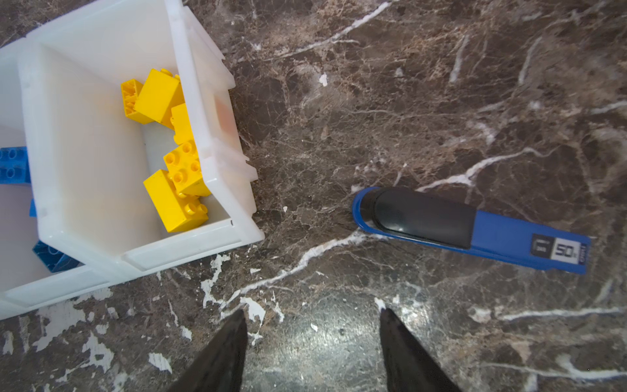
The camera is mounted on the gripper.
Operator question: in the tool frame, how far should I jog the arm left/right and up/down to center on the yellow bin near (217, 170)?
Left: 2.2 inches, up: 1.6 inches.
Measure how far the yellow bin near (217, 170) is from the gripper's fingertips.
Around 3.7 inches.
